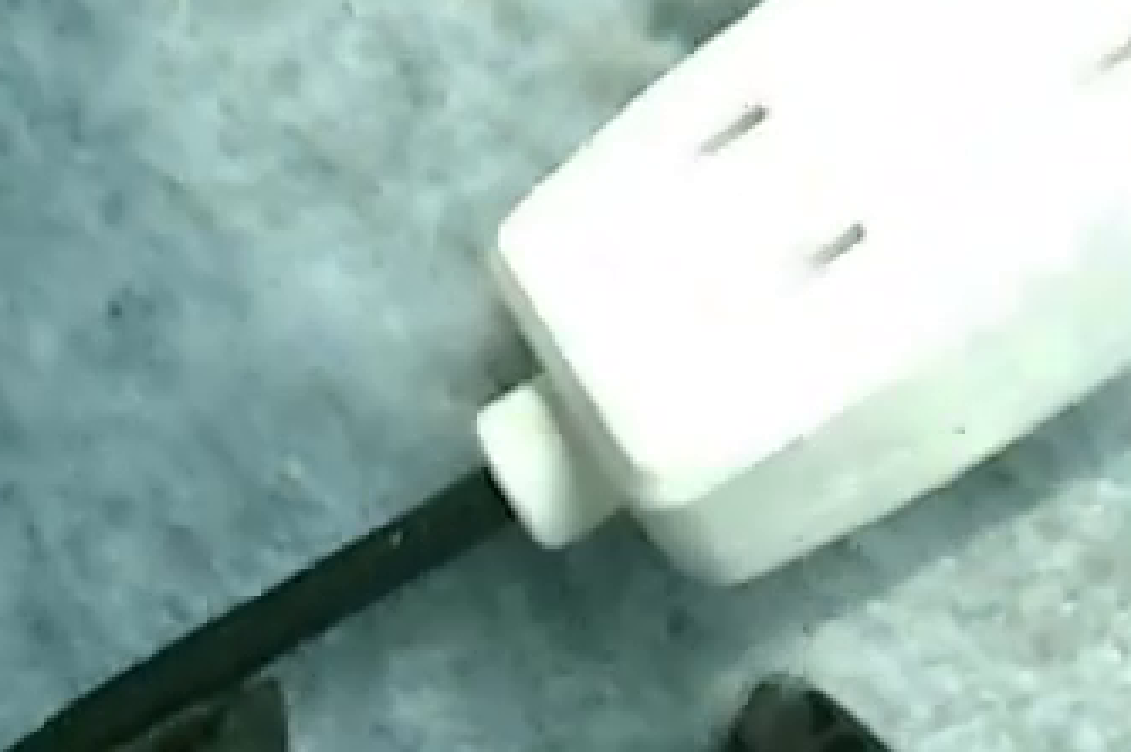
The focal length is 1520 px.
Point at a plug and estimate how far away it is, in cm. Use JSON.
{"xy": [1034, 127], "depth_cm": 9.3}
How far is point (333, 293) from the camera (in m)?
0.12
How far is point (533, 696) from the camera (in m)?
0.12
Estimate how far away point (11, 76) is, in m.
0.12
